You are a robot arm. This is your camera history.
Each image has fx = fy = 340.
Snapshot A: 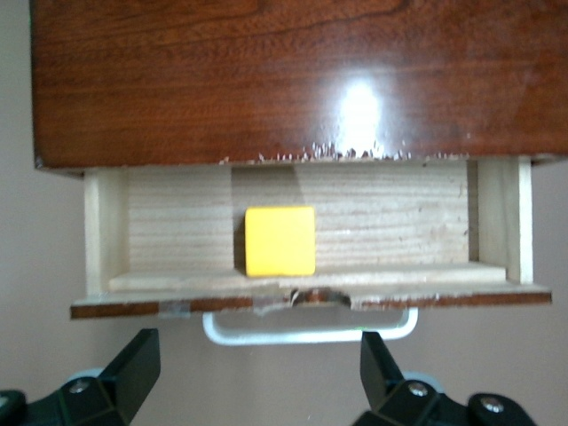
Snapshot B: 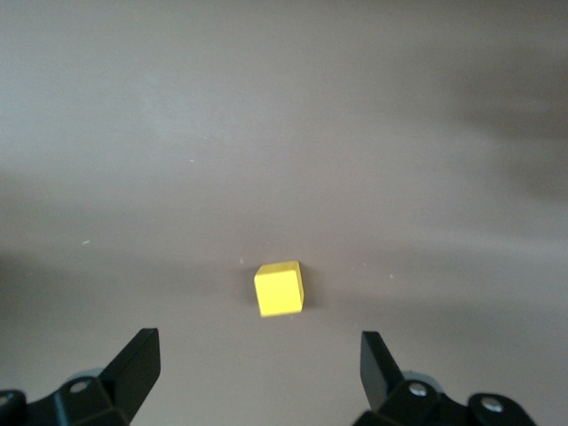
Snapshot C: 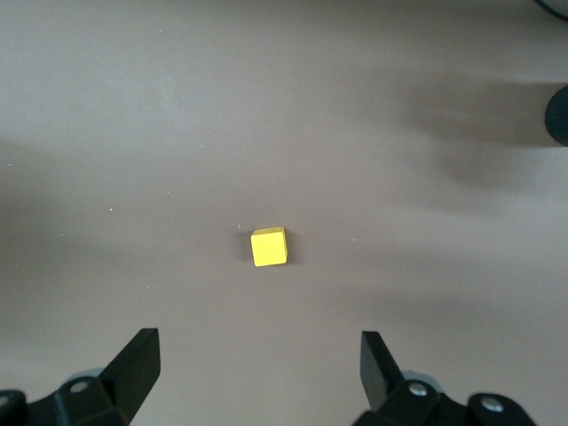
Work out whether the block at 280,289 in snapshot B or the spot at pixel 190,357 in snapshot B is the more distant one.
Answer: spot at pixel 190,357 in snapshot B
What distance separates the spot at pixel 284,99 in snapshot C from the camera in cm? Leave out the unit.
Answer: 53.9
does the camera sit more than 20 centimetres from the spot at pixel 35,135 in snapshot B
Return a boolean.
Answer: true
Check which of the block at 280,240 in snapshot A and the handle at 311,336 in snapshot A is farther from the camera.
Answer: handle
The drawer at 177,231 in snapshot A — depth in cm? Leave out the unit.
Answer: 28.6
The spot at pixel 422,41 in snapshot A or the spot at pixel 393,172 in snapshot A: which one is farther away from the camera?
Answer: spot at pixel 393,172 in snapshot A
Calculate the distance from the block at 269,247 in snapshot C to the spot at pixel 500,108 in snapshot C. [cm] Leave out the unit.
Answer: 41.7
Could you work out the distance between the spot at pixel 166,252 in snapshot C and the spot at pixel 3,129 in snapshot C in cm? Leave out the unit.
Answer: 33.7
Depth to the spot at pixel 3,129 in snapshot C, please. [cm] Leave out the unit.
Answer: 56.6
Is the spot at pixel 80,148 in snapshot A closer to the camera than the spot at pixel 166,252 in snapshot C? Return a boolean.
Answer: true
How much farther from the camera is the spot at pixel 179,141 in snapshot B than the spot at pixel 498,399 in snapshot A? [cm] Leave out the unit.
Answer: 34.1
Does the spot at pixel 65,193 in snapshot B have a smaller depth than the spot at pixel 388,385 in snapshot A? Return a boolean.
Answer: false
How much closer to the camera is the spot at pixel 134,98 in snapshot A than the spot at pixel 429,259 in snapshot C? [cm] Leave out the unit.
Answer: 35.9
